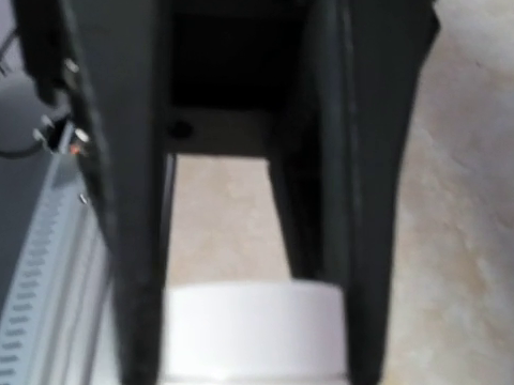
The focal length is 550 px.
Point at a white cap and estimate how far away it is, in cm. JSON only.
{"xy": [230, 330], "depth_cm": 6.8}
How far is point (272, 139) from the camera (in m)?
0.143
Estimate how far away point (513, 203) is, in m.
0.293
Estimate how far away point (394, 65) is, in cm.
8.9
